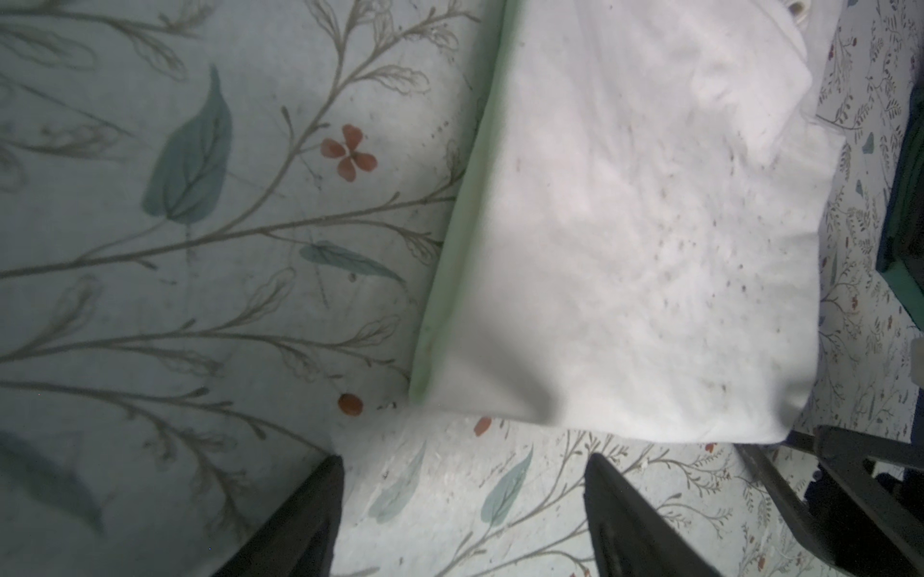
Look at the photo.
For the fingertips to be even with the pale cloth located at (623, 303), the arm must advance forty-five millimetres.
Horizontally, the pale cloth located at (623, 303) is offset from the gripper to the right.
